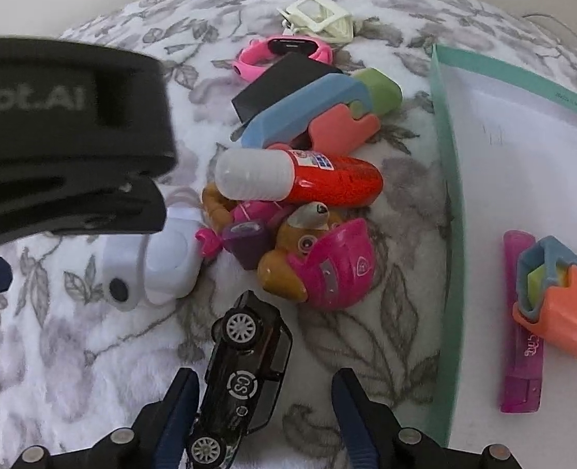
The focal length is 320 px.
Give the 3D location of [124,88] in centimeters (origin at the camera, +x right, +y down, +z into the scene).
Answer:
(-2.3, -2.2, 3.9)

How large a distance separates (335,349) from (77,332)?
13.6 centimetres

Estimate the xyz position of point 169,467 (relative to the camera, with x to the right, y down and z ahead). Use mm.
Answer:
(-31, 61, 64)

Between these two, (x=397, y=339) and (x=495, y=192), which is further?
(x=495, y=192)

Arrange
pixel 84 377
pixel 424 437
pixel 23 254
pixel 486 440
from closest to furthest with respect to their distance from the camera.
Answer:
pixel 424 437 → pixel 486 440 → pixel 84 377 → pixel 23 254

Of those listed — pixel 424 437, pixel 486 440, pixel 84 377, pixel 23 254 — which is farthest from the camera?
pixel 23 254

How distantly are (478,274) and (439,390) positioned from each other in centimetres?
5.5

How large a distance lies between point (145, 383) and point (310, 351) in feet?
0.256

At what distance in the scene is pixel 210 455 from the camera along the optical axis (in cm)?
8.2

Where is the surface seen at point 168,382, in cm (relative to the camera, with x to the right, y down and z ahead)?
(-5.3, 6.4, 12.3)

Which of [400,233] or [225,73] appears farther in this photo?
[225,73]

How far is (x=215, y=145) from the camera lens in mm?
182

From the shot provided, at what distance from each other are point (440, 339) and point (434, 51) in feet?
0.537

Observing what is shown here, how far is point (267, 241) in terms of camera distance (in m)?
0.123

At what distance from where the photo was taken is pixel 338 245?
0.104 meters

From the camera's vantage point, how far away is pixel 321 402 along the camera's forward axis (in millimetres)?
113

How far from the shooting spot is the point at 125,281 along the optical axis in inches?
4.15

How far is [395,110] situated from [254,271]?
0.129 meters

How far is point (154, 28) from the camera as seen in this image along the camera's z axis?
30.2cm

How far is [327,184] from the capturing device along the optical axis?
0.119 metres

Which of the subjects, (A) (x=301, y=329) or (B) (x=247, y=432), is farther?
(A) (x=301, y=329)

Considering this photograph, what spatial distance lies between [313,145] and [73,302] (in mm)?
154

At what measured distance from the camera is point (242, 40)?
0.240 metres
